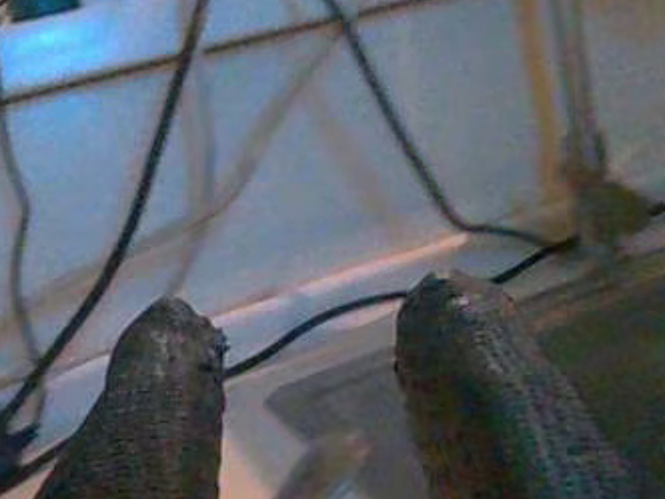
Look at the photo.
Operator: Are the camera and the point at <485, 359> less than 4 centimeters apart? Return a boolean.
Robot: False
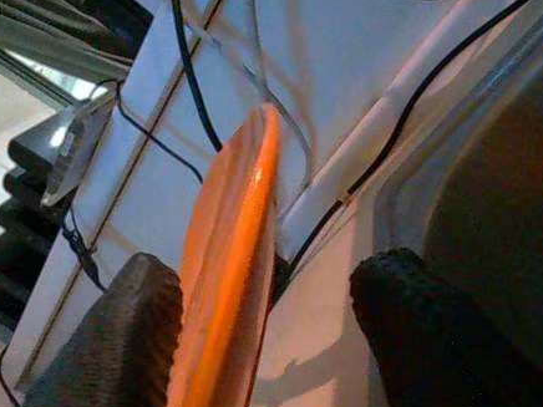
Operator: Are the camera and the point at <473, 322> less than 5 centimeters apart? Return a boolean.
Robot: False
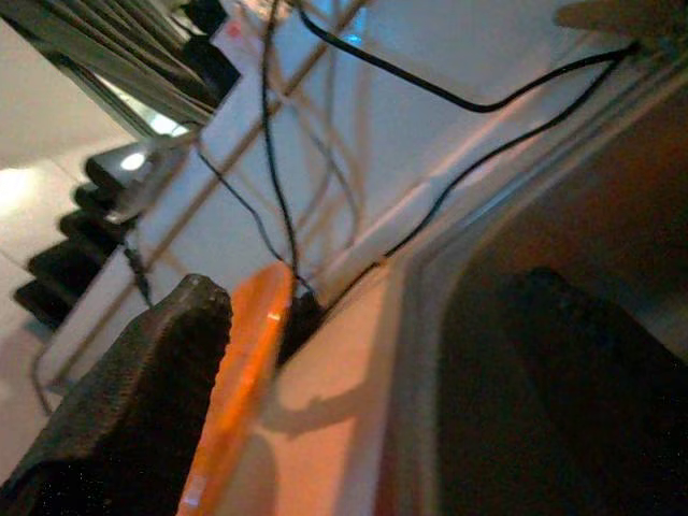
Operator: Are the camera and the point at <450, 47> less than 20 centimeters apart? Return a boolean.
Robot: False
